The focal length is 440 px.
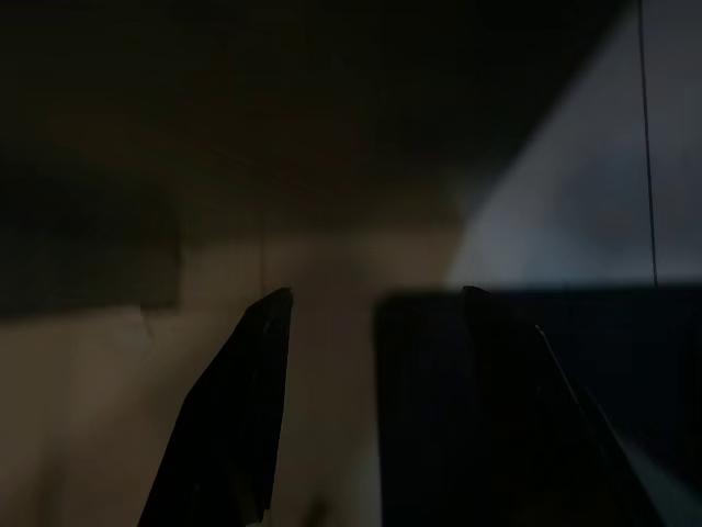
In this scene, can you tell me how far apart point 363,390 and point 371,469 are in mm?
122

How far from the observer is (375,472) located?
669 millimetres

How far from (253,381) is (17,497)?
3.661 feet

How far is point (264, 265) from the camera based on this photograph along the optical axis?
2.352 feet

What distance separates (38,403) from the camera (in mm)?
853

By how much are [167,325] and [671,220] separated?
81.7 centimetres

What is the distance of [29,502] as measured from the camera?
858 millimetres

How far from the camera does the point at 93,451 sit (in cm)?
83.4

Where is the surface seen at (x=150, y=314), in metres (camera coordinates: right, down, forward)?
(-0.360, 0.092, 0.776)

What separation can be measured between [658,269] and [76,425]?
1045 millimetres

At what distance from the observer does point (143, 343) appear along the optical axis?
2.585 ft

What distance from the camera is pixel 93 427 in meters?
0.83

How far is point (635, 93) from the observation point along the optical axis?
631mm

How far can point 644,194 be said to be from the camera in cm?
62.3

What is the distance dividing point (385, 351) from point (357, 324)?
0.06 metres

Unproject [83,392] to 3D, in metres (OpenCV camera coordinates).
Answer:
(-0.517, 0.249, 0.832)

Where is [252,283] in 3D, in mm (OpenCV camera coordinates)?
(-164, 34, 723)
